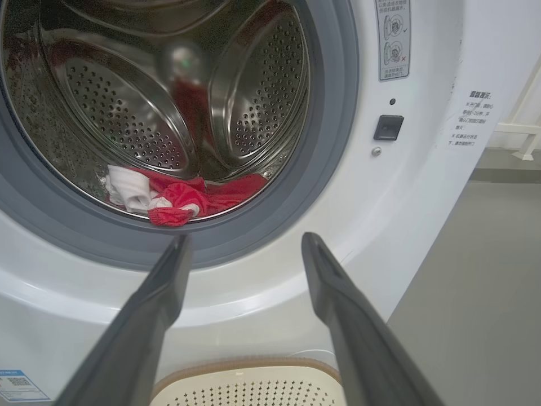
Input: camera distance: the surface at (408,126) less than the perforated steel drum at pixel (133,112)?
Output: Yes.
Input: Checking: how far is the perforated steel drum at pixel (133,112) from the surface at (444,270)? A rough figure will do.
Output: 860 millimetres.
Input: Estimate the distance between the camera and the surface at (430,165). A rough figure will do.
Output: 255 millimetres.
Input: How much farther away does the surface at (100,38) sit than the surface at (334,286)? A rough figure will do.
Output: 341 millimetres.
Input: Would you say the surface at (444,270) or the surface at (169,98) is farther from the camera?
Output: The surface at (444,270).
